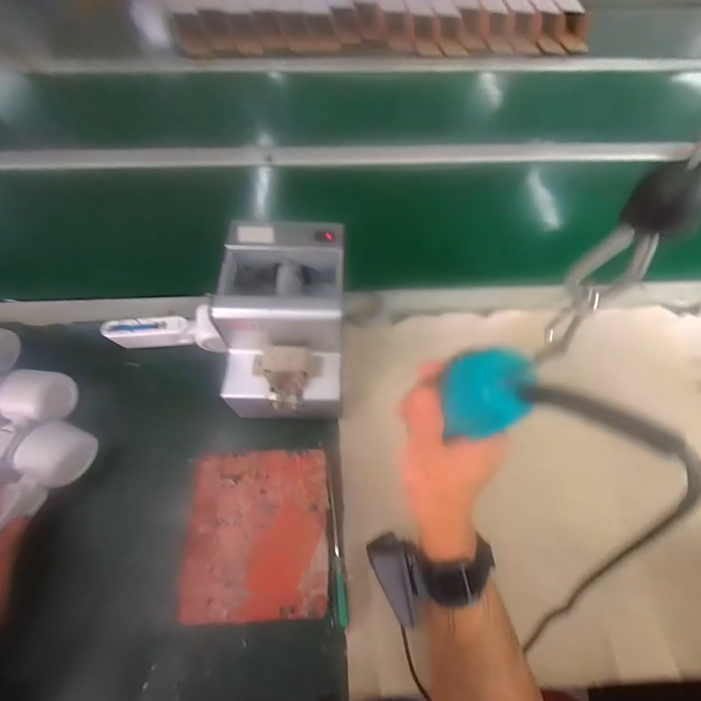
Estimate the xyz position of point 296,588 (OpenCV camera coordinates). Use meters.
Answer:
(-0.048, 0.211, 0.315)

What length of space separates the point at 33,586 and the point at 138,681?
0.137 m

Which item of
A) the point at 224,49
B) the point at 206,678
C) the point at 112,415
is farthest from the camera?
the point at 224,49

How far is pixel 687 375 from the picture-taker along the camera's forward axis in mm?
460

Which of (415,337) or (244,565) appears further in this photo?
(415,337)

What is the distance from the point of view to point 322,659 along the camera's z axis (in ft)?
1.064

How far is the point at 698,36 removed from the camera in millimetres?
966

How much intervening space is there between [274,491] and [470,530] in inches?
7.43

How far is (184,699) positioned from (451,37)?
1.274 meters

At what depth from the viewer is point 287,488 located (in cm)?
35.9

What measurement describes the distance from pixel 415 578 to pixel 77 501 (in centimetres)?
36.0

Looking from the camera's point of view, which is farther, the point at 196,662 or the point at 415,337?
the point at 415,337

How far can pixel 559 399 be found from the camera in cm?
15.9

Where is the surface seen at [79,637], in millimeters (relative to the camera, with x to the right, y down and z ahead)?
(-267, 282, 349)

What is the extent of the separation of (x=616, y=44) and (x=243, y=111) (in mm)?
1139

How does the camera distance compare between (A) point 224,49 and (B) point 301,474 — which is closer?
(B) point 301,474

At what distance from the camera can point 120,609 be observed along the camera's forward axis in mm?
377

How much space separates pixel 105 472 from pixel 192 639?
0.198 metres

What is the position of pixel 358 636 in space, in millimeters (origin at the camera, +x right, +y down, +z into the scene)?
(8, 268, 332)

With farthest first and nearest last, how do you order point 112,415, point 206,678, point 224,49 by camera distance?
point 224,49 > point 112,415 > point 206,678

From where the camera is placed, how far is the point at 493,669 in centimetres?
26.2

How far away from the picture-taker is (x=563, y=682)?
1.057 feet

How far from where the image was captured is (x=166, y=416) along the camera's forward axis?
455 millimetres
